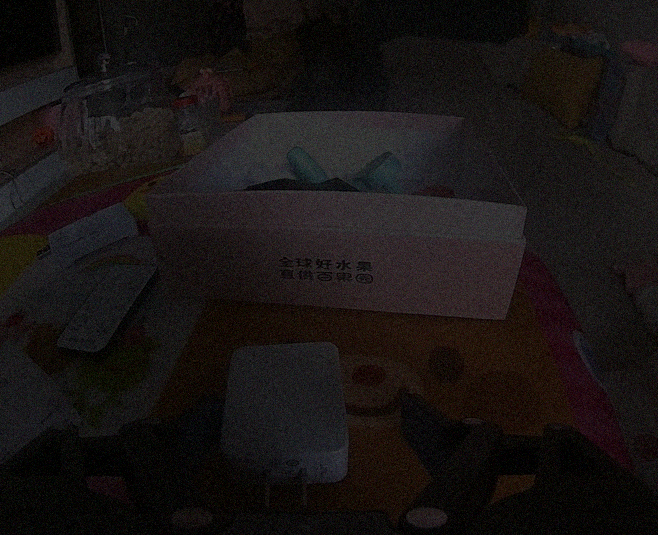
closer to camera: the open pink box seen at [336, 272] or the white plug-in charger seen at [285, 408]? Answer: The white plug-in charger.
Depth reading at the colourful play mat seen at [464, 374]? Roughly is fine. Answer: 17 centimetres.
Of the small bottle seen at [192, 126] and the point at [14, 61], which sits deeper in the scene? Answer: The point at [14, 61] is more distant.
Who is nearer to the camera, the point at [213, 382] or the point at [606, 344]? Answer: Looks like the point at [213, 382].
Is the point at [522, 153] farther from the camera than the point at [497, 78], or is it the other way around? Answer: The point at [497, 78] is further away.
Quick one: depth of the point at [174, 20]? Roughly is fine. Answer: Approximately 341 centimetres.
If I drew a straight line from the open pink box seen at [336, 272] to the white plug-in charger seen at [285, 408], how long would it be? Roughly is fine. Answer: I get 9 centimetres.
